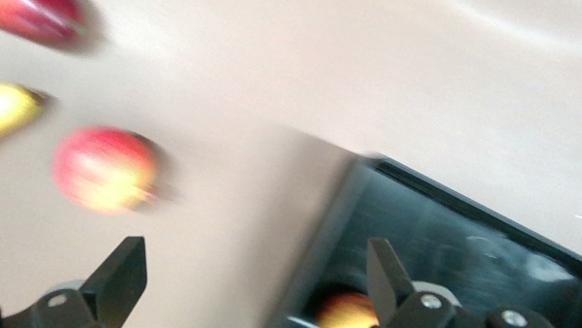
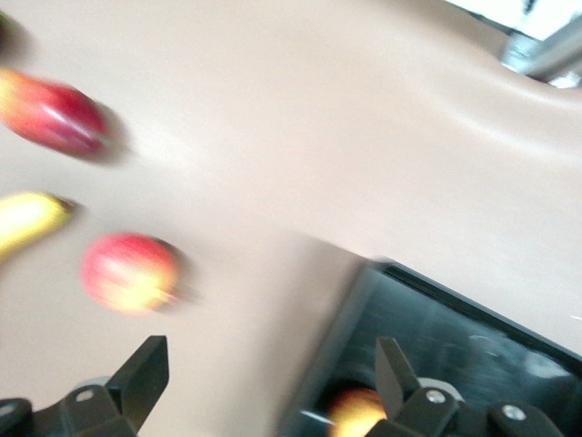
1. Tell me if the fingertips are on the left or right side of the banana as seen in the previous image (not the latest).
right
